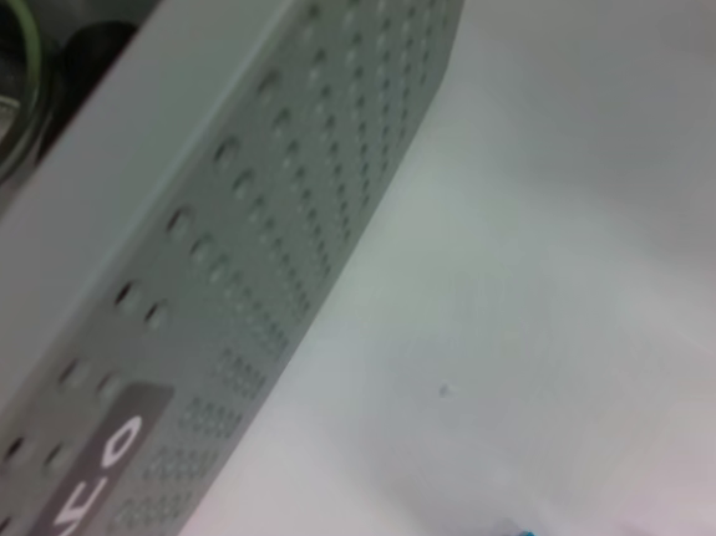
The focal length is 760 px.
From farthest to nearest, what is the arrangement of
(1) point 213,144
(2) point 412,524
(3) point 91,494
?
(2) point 412,524 > (3) point 91,494 > (1) point 213,144

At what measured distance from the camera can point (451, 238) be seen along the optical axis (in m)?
0.221

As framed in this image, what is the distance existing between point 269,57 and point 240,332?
0.215 ft

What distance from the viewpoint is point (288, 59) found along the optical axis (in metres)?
0.095

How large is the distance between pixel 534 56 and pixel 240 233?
0.154 metres

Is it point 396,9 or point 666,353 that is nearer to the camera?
point 396,9

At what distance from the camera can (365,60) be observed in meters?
0.129

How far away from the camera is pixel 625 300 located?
216mm

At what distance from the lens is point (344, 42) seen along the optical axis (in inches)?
4.45

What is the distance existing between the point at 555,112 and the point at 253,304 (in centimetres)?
13.1

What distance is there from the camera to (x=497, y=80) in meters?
0.233

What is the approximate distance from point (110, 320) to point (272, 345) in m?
0.089

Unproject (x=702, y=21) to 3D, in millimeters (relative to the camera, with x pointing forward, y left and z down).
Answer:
(237, -106, -76)

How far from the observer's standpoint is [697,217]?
0.726 ft

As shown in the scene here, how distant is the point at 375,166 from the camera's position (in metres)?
0.182

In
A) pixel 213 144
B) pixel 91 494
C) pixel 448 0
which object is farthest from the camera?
pixel 448 0

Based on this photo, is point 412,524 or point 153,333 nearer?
point 153,333

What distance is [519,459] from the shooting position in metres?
0.206

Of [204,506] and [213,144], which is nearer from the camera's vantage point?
[213,144]

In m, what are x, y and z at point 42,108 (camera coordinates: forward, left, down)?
(0.184, 0.076, -0.038)

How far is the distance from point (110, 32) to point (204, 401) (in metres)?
0.106

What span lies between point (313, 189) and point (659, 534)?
0.446 ft

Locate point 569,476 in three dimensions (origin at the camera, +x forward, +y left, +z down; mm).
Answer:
(204, -56, 56)
